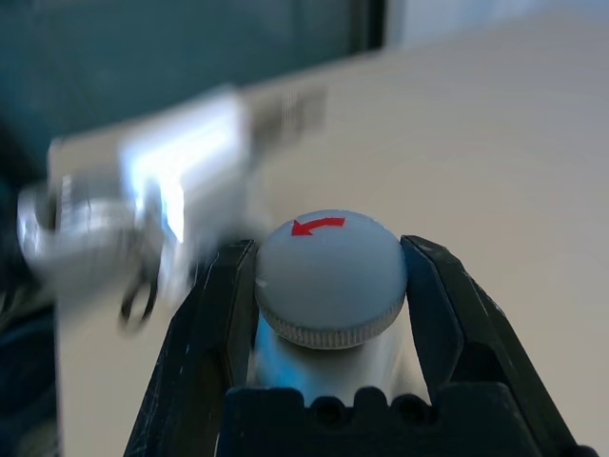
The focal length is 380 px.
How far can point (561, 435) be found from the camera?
0.205 ft

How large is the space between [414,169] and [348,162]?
8.8 cm

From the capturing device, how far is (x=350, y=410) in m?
0.06

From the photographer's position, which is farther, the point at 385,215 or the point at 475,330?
the point at 385,215

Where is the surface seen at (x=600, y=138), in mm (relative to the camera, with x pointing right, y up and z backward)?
(412, 121, -505)

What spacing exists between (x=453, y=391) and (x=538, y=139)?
0.57 meters

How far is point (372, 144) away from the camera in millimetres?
550

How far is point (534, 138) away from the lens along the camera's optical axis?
0.52m

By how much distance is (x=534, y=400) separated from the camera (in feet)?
0.22

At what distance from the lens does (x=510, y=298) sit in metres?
0.34

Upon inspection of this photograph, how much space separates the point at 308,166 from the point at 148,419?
472mm

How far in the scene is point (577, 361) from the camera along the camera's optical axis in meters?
0.29

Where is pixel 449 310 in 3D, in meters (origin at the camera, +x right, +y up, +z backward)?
(0.035, -0.019, -0.087)

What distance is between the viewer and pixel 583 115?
55.2cm

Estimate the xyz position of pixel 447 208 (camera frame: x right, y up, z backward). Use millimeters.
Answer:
(172, 23, -430)

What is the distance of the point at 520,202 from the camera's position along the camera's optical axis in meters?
0.43

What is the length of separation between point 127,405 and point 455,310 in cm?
28.9

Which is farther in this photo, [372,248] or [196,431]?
[372,248]

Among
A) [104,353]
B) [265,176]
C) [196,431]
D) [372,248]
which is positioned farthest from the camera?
[265,176]

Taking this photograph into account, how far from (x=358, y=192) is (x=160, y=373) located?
16.24 inches

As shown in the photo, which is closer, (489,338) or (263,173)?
(489,338)

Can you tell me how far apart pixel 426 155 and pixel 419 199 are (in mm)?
100

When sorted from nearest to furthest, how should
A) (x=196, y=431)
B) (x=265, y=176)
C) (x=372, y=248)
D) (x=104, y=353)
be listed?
(x=196, y=431) → (x=372, y=248) → (x=104, y=353) → (x=265, y=176)
